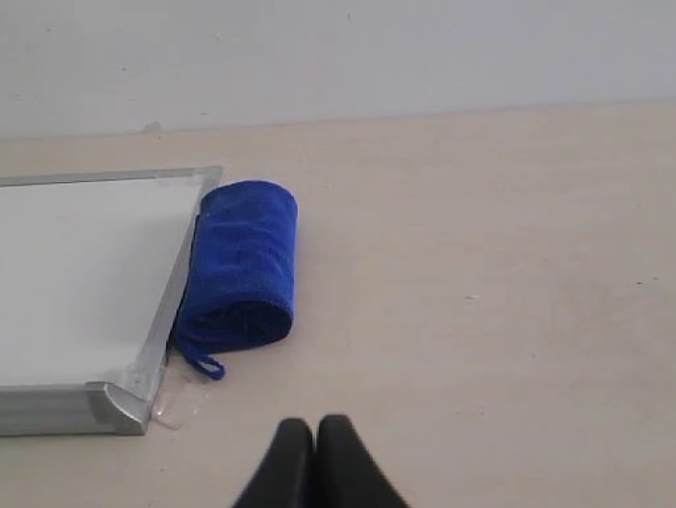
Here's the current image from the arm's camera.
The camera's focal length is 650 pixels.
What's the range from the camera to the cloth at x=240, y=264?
around 39.9 centimetres

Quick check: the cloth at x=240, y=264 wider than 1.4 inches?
yes

